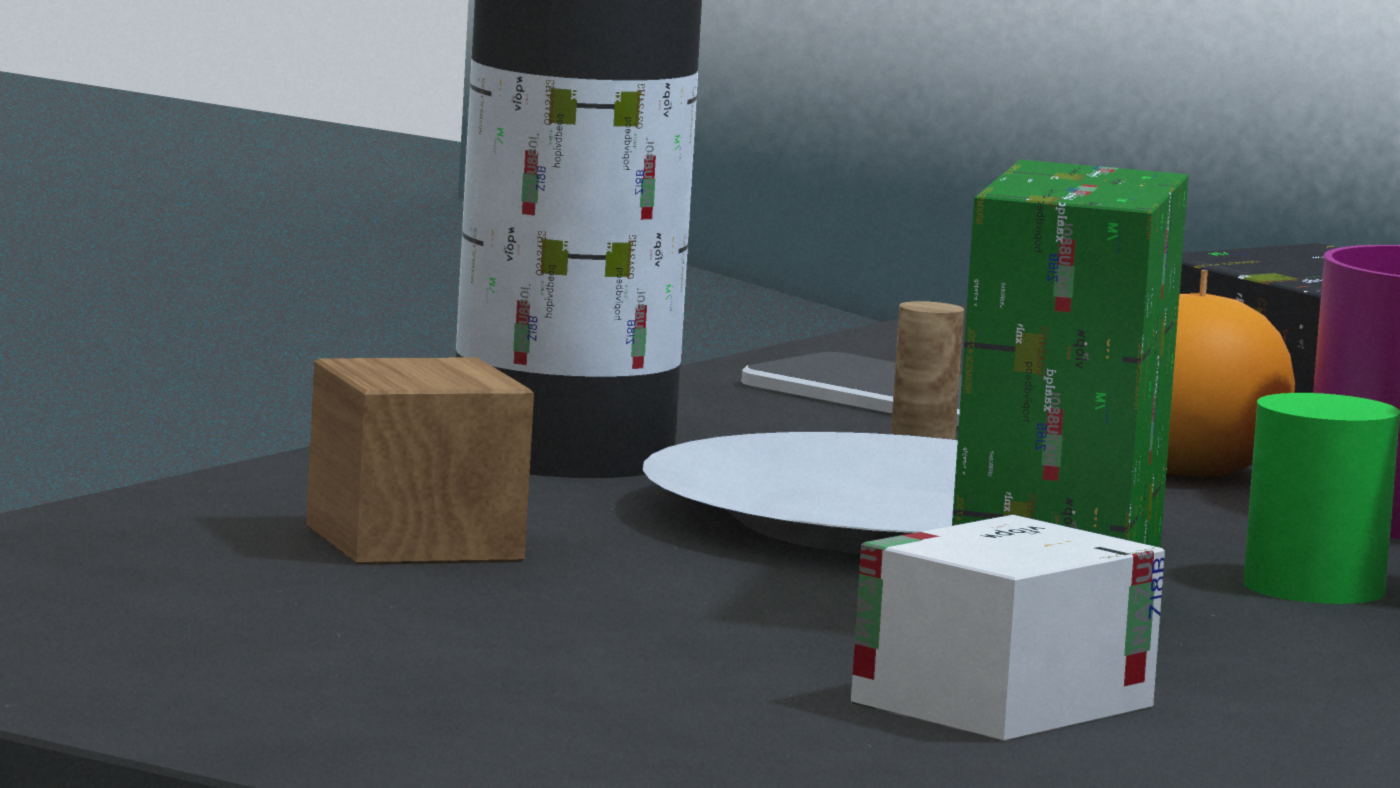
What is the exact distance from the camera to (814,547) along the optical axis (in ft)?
7.440

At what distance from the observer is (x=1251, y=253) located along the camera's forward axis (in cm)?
261.4

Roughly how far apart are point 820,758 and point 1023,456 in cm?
20.8

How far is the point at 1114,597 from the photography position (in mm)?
2017

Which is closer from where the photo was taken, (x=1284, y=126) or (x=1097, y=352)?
(x=1097, y=352)

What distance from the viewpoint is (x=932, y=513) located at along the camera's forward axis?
2.323m

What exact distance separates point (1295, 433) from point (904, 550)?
0.854 feet

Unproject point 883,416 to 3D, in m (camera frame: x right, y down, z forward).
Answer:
(0.076, 0.009, 2.535)

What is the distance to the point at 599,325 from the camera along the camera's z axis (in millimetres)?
2360

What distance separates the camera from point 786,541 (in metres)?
2.275

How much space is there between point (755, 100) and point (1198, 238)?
0.800 metres

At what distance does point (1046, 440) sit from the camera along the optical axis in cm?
211.6

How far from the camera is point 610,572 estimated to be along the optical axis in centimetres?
220.4

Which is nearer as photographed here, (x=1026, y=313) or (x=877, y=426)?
(x=1026, y=313)

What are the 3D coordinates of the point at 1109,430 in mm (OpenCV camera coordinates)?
(141, 13, 2111)

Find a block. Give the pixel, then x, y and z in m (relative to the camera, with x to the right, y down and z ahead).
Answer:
[419,460], at (-0.100, 0.024, 2.191)

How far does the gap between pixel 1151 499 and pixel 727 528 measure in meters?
0.192

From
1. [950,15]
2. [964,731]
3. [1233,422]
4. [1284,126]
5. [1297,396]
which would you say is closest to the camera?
[964,731]
